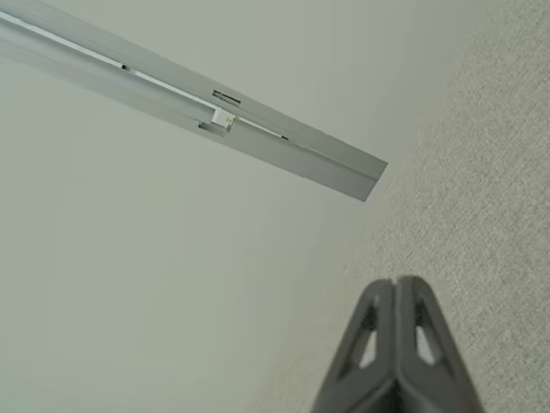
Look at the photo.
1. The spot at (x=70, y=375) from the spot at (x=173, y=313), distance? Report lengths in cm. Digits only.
24.2
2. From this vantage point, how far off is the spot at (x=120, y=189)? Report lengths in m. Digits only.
0.828
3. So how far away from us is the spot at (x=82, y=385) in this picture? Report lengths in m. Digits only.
1.047
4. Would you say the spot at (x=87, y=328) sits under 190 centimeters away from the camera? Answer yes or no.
Yes.
